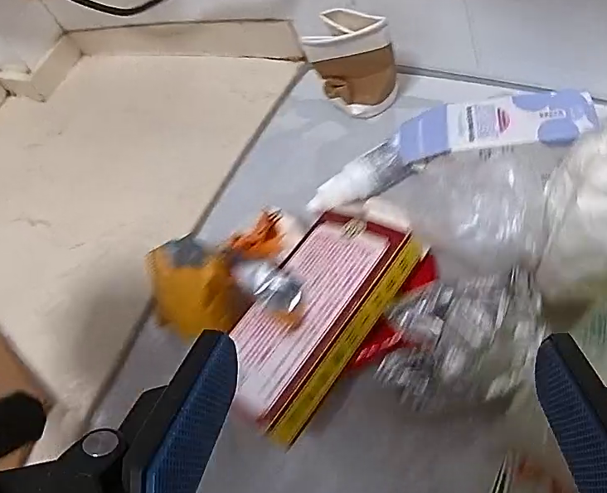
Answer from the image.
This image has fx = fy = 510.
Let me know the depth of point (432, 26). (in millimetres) 303 millimetres
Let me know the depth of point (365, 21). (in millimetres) 286 millimetres
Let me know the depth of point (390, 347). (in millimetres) 243 millimetres
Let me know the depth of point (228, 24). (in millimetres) 424 millimetres
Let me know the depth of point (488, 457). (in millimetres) 213 millimetres
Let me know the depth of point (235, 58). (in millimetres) 462 millimetres
